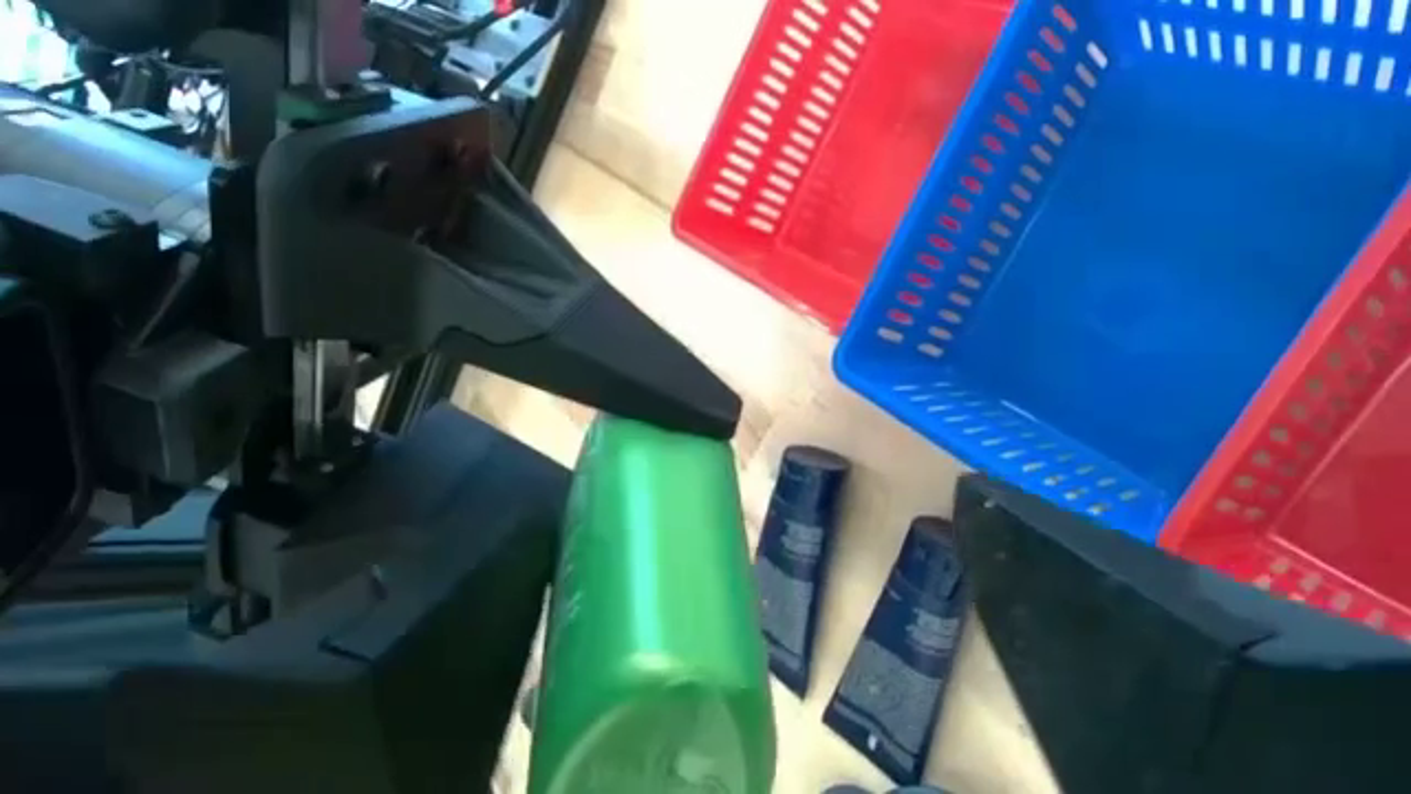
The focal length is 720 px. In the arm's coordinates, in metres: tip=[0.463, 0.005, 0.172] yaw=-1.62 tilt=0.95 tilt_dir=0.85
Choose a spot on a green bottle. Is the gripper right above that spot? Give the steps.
Green bottle: at (653, 724)
Where the gripper would land: (770, 516)
Offset right in the picture ≈ 0.015 m (measured parallel to the ground, though from here the point appears left of the landing spot)
Offset up in the picture ≈ -0.021 m
Picture right, in the arm's axes = (cos(yaw), sin(yaw)) = (cos(-1.62), sin(-1.62)) = (-0.049, -0.999)
Picture up, in the arm's axes = (-sin(yaw), cos(yaw)) = (0.999, -0.049)
Move = offset right × picture right + offset up × picture up = 0.015 × (-0.049, -0.999) + (-0.021) × (0.999, -0.049) = (-0.022, -0.014) m
Goal = tip + move = (0.463, 0.005) + (-0.022, -0.014) = (0.441, -0.009) m
Distance to move = √((-0.022)² + (-0.014)²) = 0.026 m
Lined up (within 0.02 m)? 0.026 ≥ 0.02, so no
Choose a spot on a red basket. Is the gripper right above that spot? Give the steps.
Red basket: at (860, 67)
Where the gripper would land: (770, 516)
Offset right in the picture ≈ -0.090 m (measured parallel to the ground, though from here the point appears right of the landing spot)
Offset up in the picture ≈ 0.198 m
Picture right, in the arm's axes = (cos(yaw), sin(yaw)) = (cos(-1.62), sin(-1.62)) = (-0.049, -0.999)
Picture up, in the arm's axes = (-sin(yaw), cos(yaw)) = (0.999, -0.049)
Move = offset right × picture right + offset up × picture up = -0.090 × (-0.049, -0.999) + 0.198 × (0.999, -0.049) = (0.202, 0.080) m
Goal = tip + move = (0.463, 0.005) + (0.202, 0.080) = (0.665, 0.085) m
Distance to move = √(0.202² + 0.080²) = 0.217 m
Lined up (within 0.02 m)? 0.217 ≥ 0.02, so no
